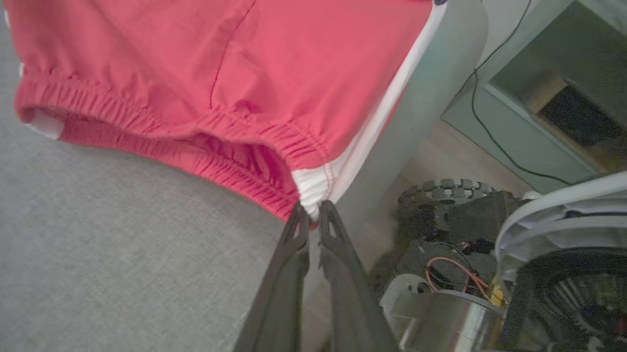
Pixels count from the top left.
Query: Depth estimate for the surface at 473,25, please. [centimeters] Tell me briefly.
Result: 37.4 cm.
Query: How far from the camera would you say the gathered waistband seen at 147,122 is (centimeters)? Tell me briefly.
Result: 14.0 cm, roughly.
